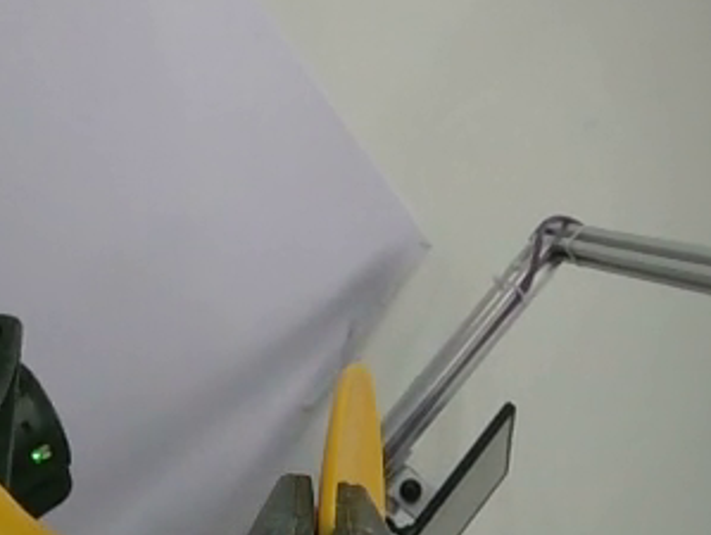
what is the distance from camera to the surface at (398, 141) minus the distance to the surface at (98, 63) Depth-wise, the surface at (398, 141) exceeds the surface at (98, 63) by 24.4 cm.
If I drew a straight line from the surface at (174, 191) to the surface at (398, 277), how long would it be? The segment joining the surface at (174, 191) and the surface at (398, 277) has a length of 30.1 cm.
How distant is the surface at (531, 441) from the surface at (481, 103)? The surface at (481, 103) and the surface at (531, 441) are 46.0 cm apart.
